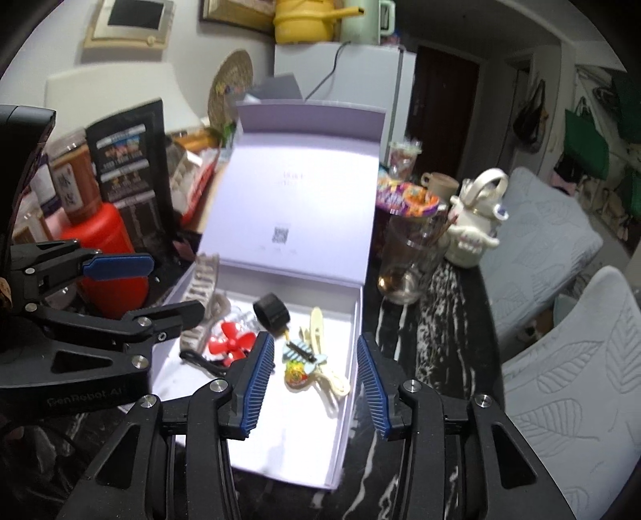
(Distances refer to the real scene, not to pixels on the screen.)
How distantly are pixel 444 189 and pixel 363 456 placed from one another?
0.623 metres

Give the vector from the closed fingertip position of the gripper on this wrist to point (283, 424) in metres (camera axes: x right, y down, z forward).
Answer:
(-0.034, 0.117, 0.086)

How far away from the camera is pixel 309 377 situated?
0.257 metres

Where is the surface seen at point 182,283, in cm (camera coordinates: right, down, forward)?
(-16.6, 1.2, 27.7)

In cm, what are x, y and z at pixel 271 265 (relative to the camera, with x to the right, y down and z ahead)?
(-5.4, -0.9, 29.9)

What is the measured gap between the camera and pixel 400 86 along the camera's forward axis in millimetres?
626

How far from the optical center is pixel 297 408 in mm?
229

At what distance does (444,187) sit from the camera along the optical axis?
0.562 m

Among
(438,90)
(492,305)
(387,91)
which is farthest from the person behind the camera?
(438,90)

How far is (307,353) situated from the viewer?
25.1 cm

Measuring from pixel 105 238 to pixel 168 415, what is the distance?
0.271 metres

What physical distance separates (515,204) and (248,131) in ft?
2.456

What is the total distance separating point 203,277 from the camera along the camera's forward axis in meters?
0.274

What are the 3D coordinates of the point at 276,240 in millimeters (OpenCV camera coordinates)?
(-49, -41, 304)

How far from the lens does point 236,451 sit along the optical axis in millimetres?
188

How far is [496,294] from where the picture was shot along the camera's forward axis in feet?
1.726

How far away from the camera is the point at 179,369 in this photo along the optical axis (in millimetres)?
244

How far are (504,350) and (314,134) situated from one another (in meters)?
0.651

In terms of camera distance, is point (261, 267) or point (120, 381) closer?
point (120, 381)

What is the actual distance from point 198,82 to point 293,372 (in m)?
0.752

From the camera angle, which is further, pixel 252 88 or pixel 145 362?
pixel 252 88

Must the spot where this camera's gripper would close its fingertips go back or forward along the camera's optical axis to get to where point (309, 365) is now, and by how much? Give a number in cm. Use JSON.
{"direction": "forward", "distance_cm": 11.3}

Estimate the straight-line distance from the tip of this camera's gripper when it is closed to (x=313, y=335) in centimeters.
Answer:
14.3

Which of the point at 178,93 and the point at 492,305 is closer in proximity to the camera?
the point at 178,93

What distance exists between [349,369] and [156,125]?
0.399 m

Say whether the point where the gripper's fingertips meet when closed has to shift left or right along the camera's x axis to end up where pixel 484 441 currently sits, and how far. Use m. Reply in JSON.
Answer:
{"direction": "right", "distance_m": 0.049}

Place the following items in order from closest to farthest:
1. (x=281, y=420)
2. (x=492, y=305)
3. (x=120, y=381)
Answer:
(x=120, y=381)
(x=281, y=420)
(x=492, y=305)
